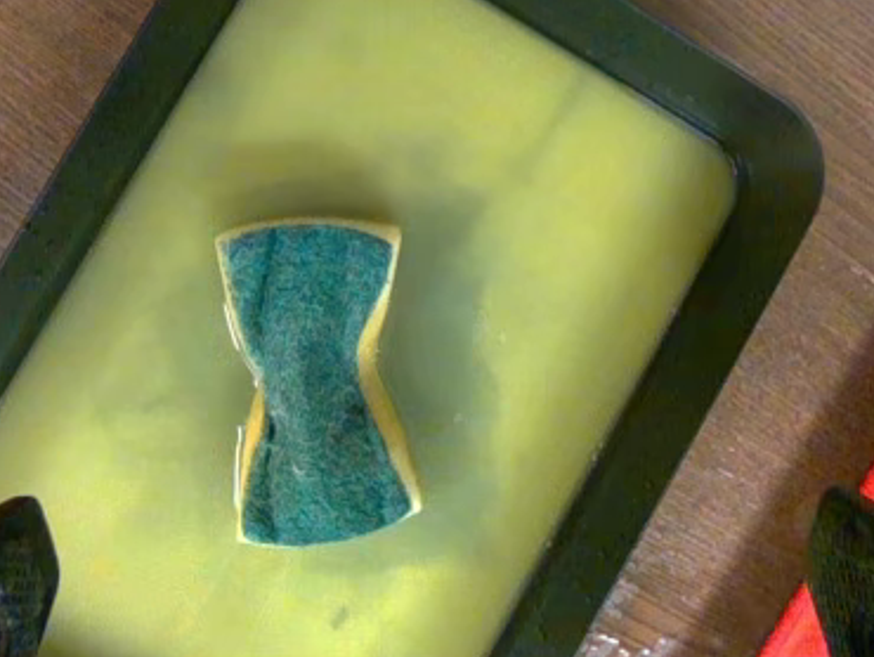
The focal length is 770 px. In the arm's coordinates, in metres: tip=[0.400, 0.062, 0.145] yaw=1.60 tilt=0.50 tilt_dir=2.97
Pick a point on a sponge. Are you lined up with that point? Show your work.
Sponge: pixel (310, 386)
Spot straight below the gripper: (383, 393)
Gap right in the picture ≈ -0.021 m
Gap up in the picture ≈ 0.004 m
Picture right, in the arm's axes = (cos(yaw), sin(yaw)) = (cos(1.60), sin(1.60)) = (-0.029, 1.000)
Picture up, in the arm's axes = (-sin(yaw), cos(yaw)) = (-1.000, -0.029)
Move = gap right * picture right + gap up * picture up = -0.021 * (-0.029, 1.000) + 0.004 * (-1.000, -0.029) = (-0.003, -0.021) m
Target = tip + move = (0.400, 0.062) + (-0.003, -0.021) = (0.397, 0.041) m
Distance to move = sqrt((-0.003)^2 + (-0.021)^2) = 0.021 m
Lined up (within 0.02 m)? 0.021 >= 0.02, so no
